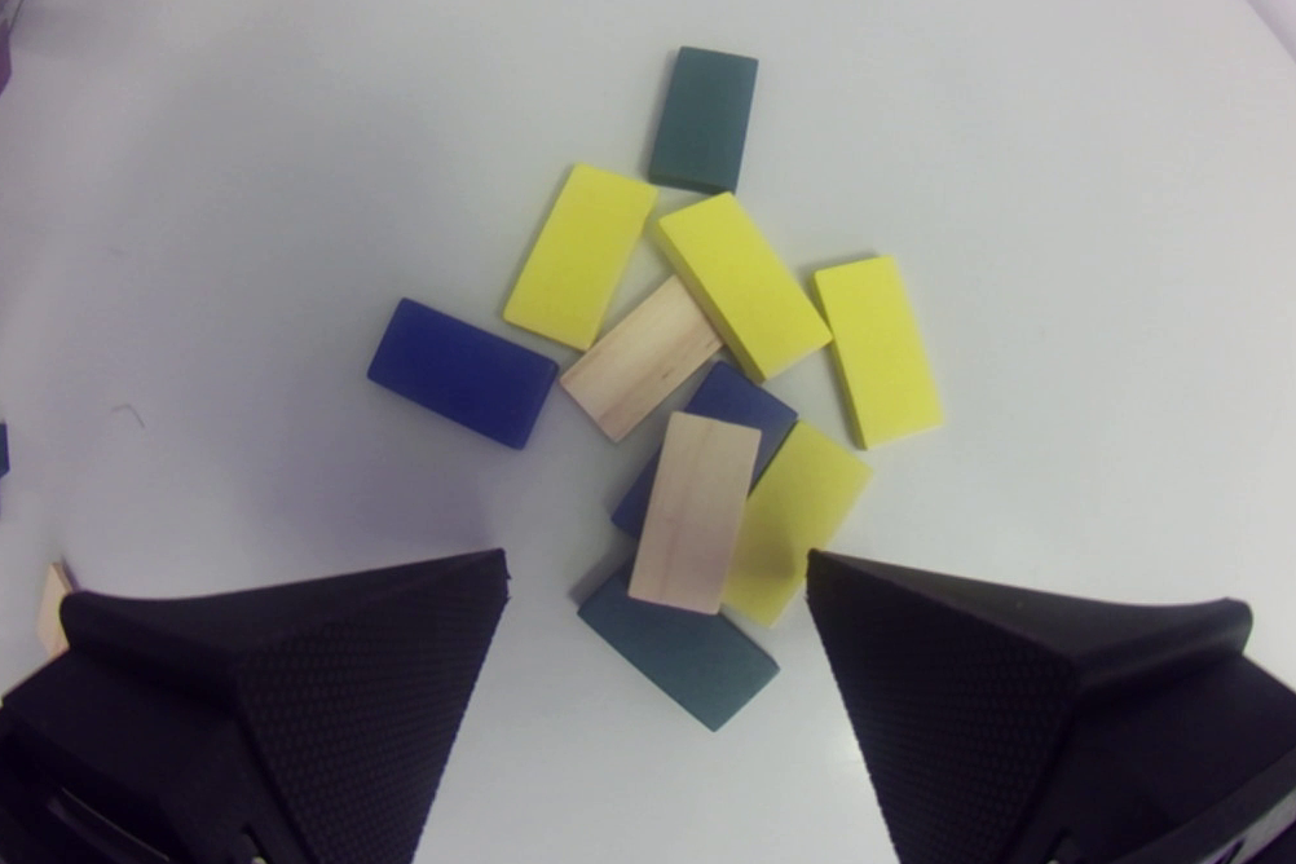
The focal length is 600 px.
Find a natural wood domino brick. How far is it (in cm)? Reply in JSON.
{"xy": [690, 533], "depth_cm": 11.8}
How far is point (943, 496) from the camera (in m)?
0.128
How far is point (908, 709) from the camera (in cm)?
7.5
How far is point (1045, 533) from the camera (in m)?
0.127
